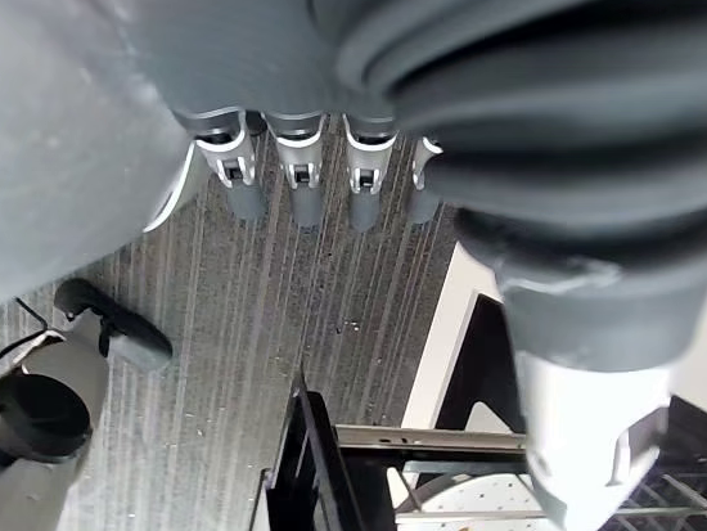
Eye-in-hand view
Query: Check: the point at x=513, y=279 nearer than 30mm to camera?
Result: no
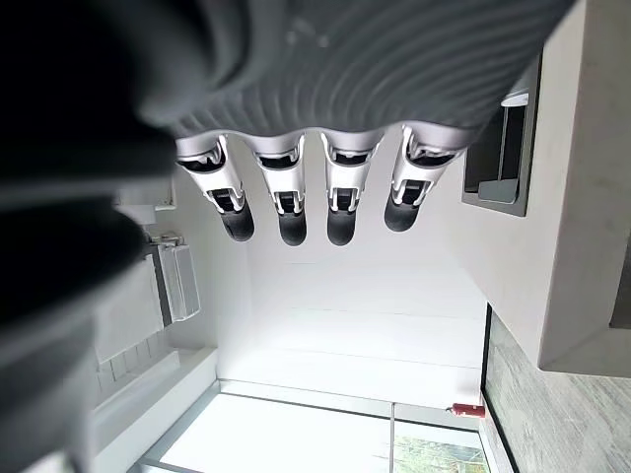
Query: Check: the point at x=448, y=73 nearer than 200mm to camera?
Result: yes
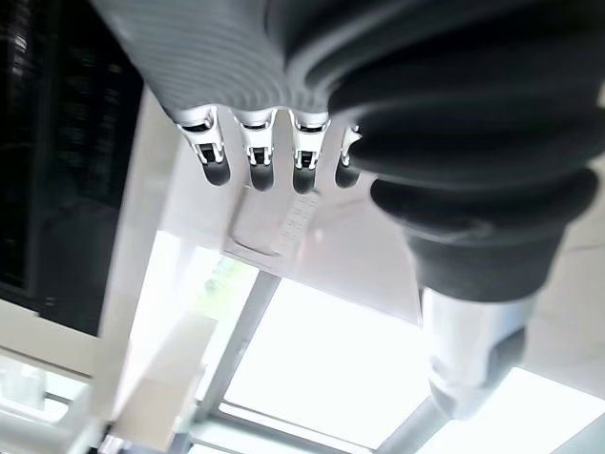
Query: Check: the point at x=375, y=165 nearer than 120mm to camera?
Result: yes
